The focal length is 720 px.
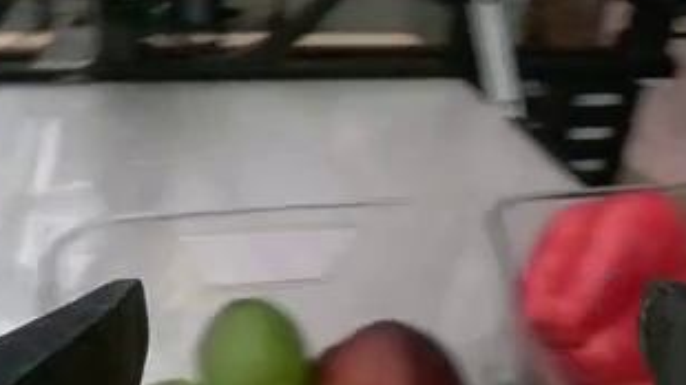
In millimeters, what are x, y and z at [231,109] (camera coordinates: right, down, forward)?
(-106, -78, 676)

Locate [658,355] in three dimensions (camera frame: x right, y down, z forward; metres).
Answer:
(0.045, 0.023, 0.103)

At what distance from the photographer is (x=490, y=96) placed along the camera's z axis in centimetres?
72.9

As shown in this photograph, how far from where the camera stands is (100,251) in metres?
0.272

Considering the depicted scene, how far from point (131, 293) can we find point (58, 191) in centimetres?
44.8

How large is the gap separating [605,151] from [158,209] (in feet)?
2.004

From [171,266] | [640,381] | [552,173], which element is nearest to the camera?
[640,381]

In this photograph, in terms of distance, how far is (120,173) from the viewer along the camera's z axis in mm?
544

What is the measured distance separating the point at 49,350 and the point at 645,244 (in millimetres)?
251

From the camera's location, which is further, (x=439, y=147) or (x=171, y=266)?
(x=439, y=147)

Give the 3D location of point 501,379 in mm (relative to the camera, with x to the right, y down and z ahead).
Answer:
(81, 96, 371)

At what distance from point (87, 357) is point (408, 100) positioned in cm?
66.7

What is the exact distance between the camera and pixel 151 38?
2.447 ft

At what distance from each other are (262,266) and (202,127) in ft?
0.739

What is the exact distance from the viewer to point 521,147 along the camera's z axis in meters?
0.649

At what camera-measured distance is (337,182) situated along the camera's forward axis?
559 mm

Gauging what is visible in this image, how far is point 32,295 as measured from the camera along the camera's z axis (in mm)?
405

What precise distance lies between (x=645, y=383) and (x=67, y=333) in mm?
235

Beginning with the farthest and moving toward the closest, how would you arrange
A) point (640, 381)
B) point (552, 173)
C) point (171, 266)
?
point (552, 173) → point (171, 266) → point (640, 381)

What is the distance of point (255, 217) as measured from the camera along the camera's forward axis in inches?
19.69

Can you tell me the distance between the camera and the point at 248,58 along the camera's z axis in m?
0.750

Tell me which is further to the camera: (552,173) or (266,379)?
(552,173)

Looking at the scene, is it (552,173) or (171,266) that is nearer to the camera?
(171,266)
